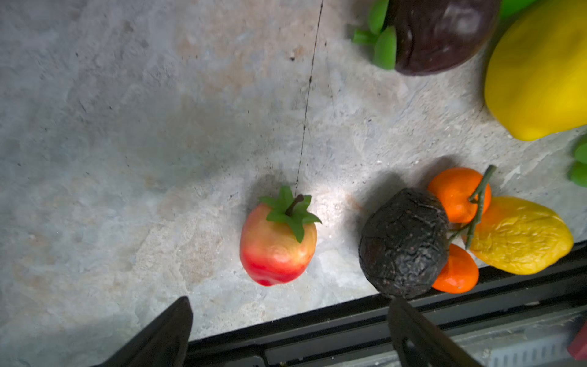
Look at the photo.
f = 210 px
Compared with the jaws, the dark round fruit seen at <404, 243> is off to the right.
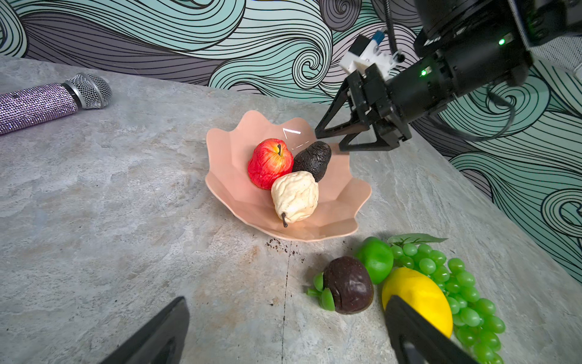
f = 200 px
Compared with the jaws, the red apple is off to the left.
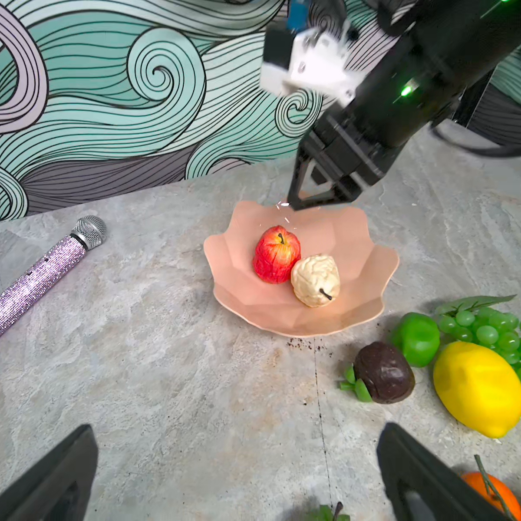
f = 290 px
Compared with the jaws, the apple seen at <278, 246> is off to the right.
